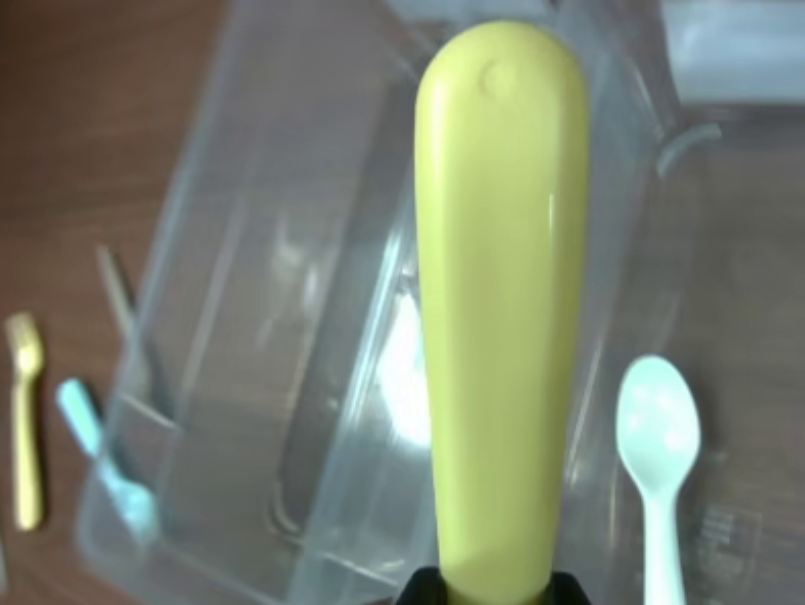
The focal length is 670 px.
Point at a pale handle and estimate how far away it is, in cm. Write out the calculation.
Pixel: (21, 403)
Edges: (25, 381), (29, 530)
Apparent span = sqrt((29 - 25)^2 + (530 - 381)^2) = 149 px
Real span ≈ 10.7 cm
Depth = focal length * real span / apparent span = 670 * 10.7 / 149 = 48.1 cm
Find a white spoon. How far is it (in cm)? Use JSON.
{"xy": [656, 428], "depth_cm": 27.0}
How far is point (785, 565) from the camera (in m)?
0.247
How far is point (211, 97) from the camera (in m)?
0.301
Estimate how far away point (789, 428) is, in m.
0.256
